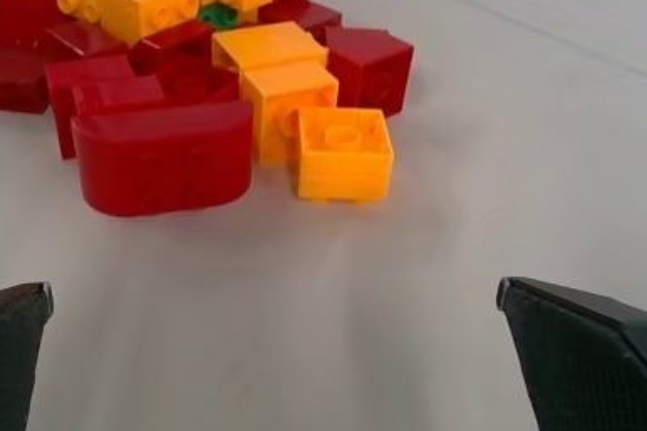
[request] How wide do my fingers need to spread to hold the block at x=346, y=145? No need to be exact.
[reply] 3 cm
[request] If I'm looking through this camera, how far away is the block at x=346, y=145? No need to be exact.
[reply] 22 cm
